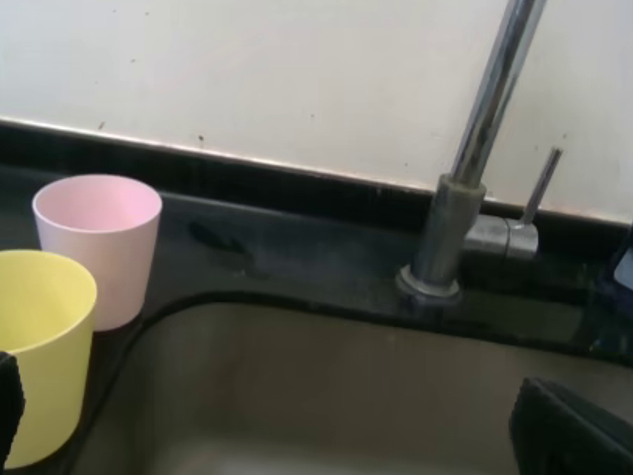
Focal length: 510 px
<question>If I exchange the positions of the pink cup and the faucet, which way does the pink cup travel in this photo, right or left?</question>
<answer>right</answer>
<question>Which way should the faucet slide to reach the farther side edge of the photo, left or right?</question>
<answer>left</answer>
